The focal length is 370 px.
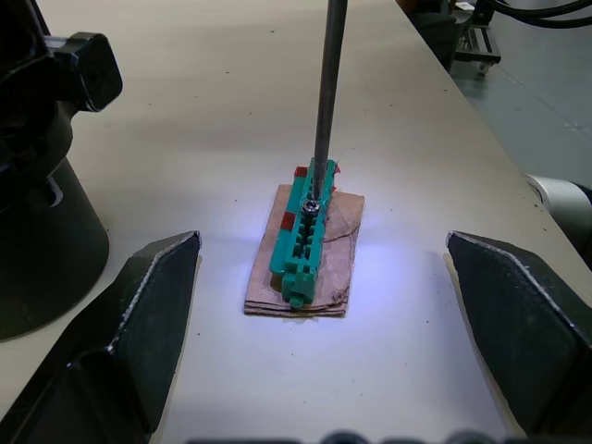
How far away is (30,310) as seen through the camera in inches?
3.29

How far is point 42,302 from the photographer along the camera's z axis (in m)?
0.08

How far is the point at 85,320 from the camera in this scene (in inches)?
2.43

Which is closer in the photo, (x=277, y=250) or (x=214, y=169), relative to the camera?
(x=277, y=250)

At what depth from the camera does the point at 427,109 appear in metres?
0.16

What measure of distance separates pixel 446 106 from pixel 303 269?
4.68 inches

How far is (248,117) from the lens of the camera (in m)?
0.16

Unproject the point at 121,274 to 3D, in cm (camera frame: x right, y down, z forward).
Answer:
(-3.6, 1.1, 7.4)

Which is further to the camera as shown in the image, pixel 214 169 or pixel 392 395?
pixel 214 169

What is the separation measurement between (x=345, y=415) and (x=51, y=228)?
2.97 inches

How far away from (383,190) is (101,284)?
91 millimetres

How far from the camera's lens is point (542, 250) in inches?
4.16

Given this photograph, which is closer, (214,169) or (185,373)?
(185,373)

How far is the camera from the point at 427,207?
0.390ft

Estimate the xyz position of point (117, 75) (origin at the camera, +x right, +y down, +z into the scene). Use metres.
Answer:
(-0.036, -0.029, 0.073)

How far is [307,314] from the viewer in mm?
94

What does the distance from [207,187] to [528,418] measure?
107 mm
